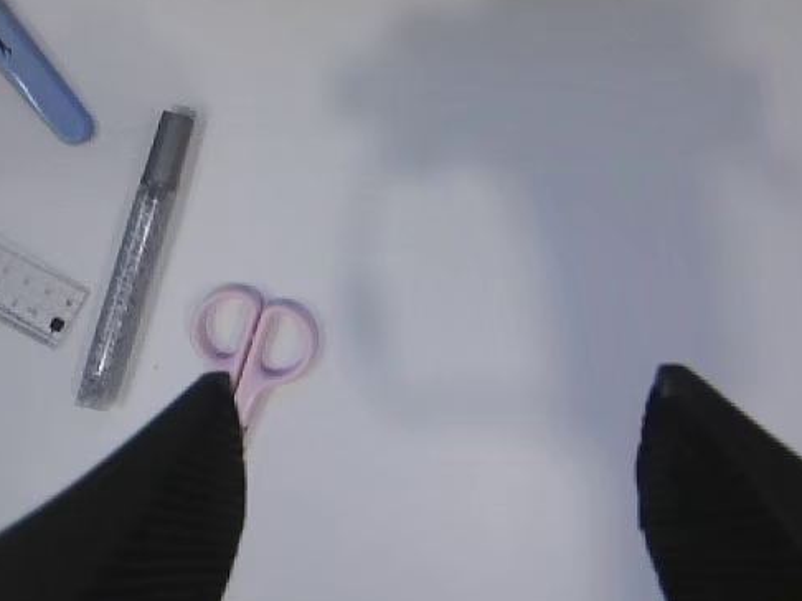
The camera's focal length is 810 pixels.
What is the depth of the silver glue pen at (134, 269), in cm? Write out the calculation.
Actual size ≈ 12.9 cm
Opposite edges: (95, 408), (179, 111)
Size in the image = √((179 − 95)² + (408 − 111)²) = 309 px
Depth = focal length × actual size ÷ size in the image = 810 × 12.9 ÷ 309 = 33.8 cm
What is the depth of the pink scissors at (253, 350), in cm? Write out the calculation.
Actual size ≈ 4.9 cm
Opposite edges: (202, 302), (286, 382)
Size in the image = √((286 − 202)² + (382 − 302)²) = 116 px
Depth = focal length × actual size ÷ size in the image = 810 × 4.9 ÷ 116 = 34.2 cm
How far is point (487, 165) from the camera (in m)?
0.336
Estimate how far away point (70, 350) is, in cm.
35.2
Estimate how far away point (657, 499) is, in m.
0.112
